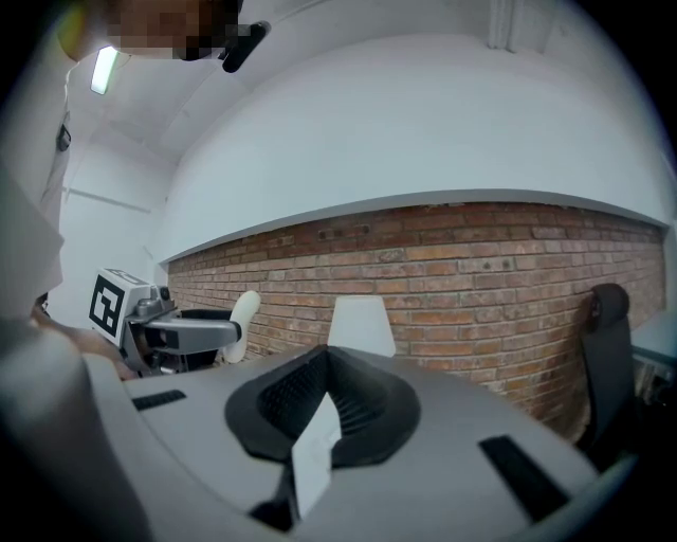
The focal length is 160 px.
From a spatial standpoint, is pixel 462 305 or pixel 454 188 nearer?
pixel 454 188

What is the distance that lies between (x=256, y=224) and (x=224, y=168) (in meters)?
0.653

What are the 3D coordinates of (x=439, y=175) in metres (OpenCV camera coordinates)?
(0.320, -0.290, 0.395)

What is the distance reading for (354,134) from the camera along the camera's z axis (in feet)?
1.682

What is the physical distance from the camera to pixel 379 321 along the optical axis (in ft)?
1.346

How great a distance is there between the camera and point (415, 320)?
51.2 centimetres

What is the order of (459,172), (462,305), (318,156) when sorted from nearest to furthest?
(459,172) → (462,305) → (318,156)

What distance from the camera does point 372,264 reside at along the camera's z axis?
0.589 metres

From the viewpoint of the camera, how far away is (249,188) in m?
0.703

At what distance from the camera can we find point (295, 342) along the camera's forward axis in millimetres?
688

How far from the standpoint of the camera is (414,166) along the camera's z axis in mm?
426

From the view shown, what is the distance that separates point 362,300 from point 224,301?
0.954m

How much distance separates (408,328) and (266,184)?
2.786 feet

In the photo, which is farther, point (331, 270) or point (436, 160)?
point (331, 270)

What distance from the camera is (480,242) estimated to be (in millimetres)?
442

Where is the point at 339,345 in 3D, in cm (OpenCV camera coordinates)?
(1.1, 20.5, 40.9)

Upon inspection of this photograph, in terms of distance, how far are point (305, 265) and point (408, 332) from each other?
1.641ft

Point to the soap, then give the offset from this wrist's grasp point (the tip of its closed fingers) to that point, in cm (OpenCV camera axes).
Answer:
[244, 312], offset (-9.9, -0.2, 6.5)
